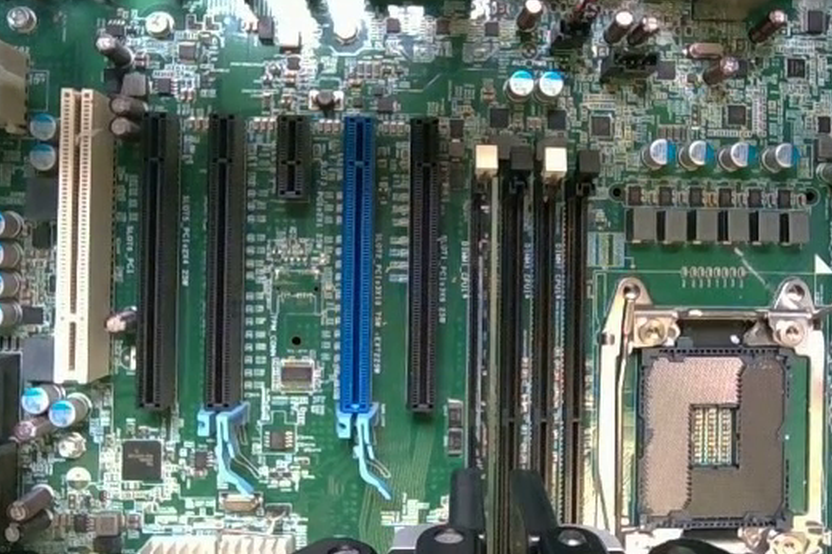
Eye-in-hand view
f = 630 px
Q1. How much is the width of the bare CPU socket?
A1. Around 4.8cm

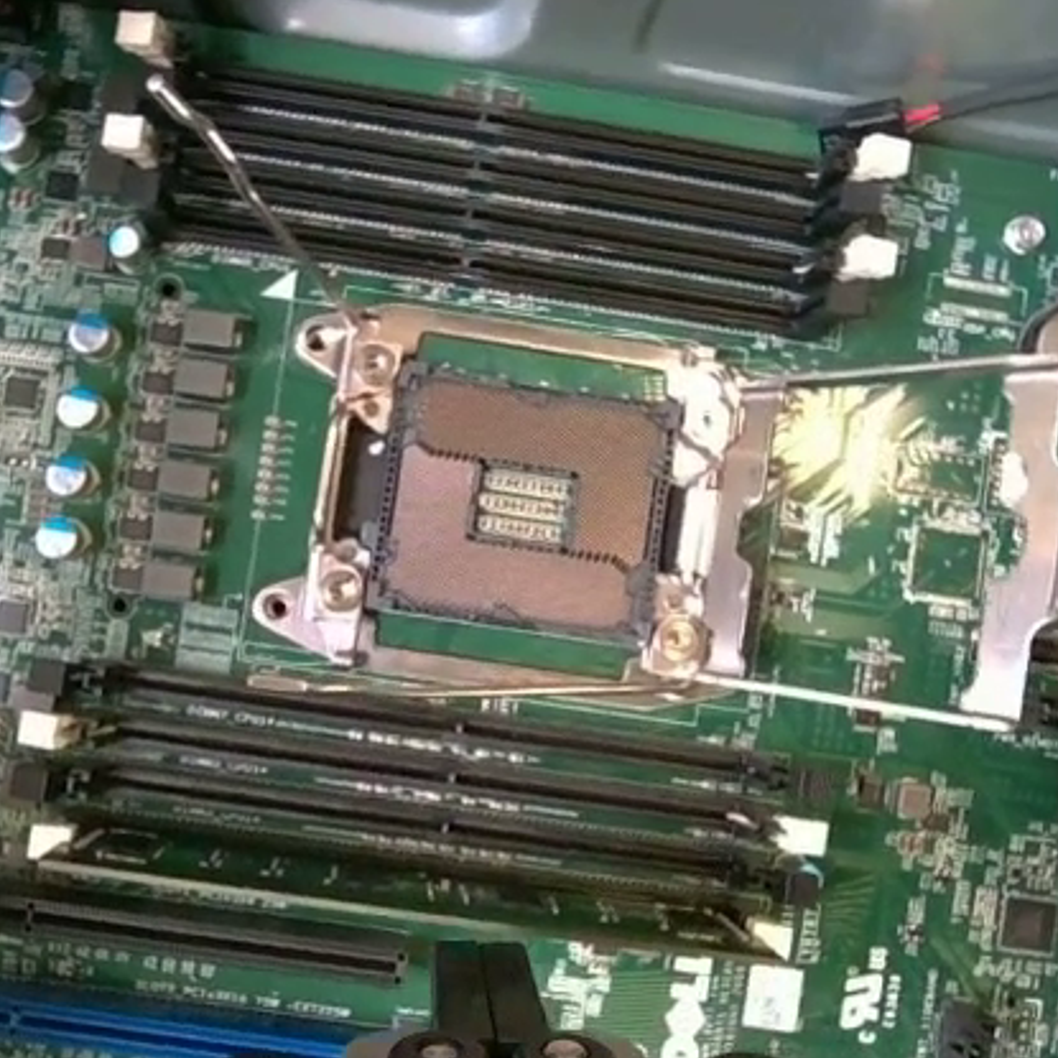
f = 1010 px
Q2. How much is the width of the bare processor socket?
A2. Around 5.7cm

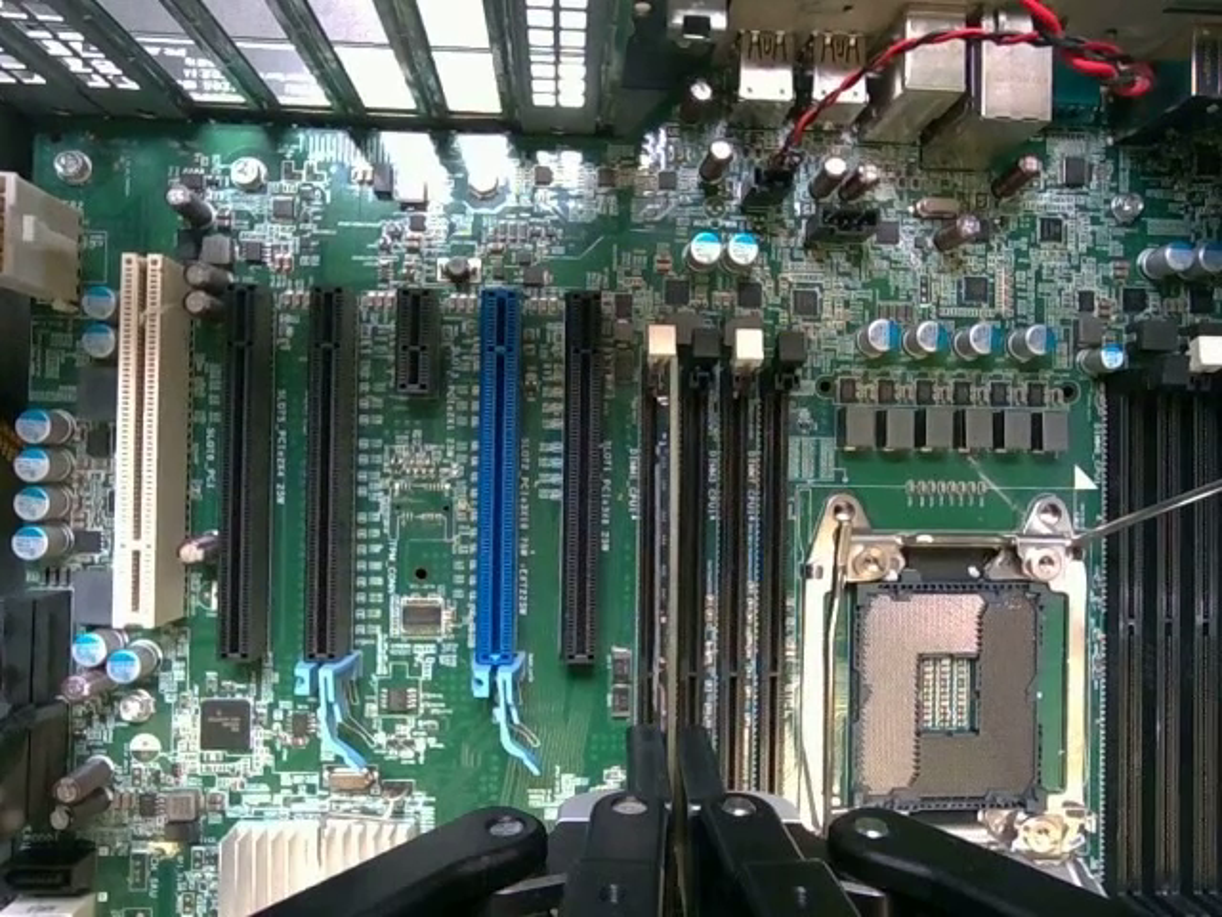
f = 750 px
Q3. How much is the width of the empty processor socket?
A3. Around 4.8cm

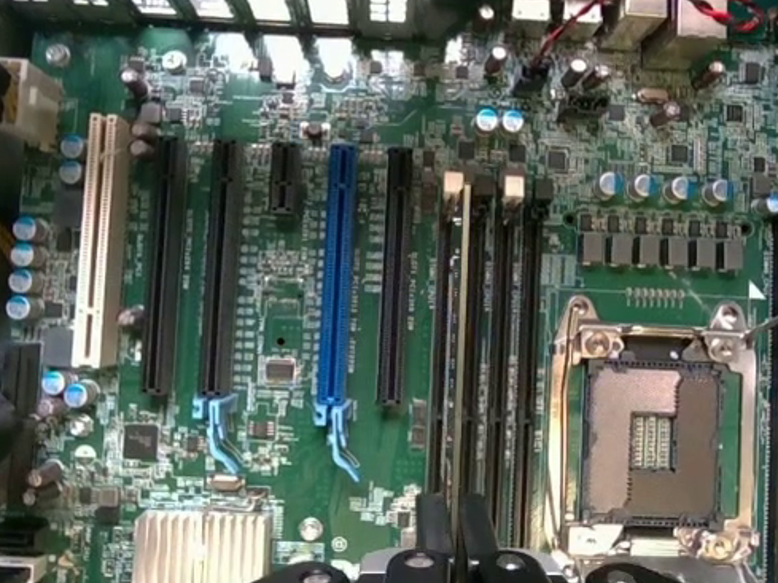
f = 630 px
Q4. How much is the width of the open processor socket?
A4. Around 7.7cm

